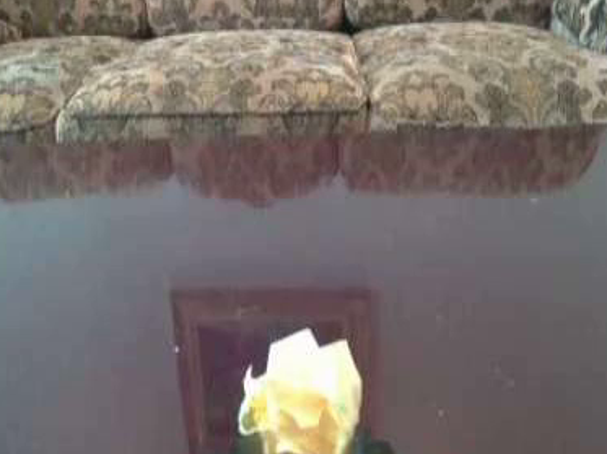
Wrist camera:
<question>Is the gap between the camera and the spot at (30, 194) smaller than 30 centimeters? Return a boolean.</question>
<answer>false</answer>
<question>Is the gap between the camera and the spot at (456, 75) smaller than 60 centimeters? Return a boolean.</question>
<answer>false</answer>
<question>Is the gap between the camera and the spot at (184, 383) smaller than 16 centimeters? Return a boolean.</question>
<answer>false</answer>
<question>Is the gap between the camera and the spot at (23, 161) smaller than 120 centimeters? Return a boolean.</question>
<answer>true</answer>
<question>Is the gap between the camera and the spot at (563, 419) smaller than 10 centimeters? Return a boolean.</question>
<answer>false</answer>
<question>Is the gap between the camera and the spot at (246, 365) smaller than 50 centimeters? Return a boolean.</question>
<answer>true</answer>
